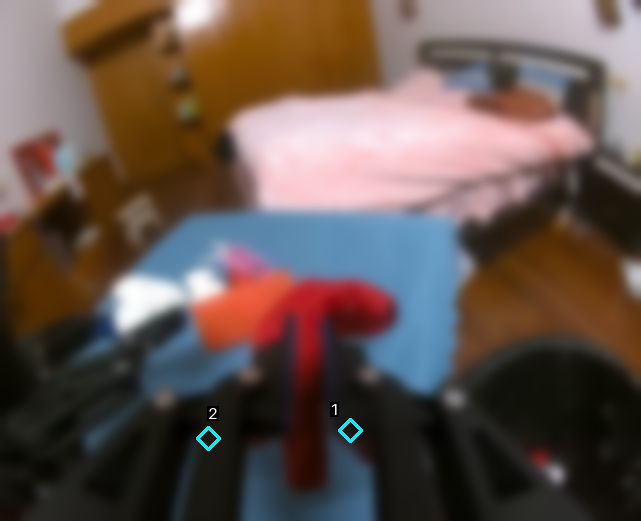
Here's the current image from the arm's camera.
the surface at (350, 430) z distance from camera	6cm.
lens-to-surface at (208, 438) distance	5cm.
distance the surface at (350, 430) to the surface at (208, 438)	4cm.
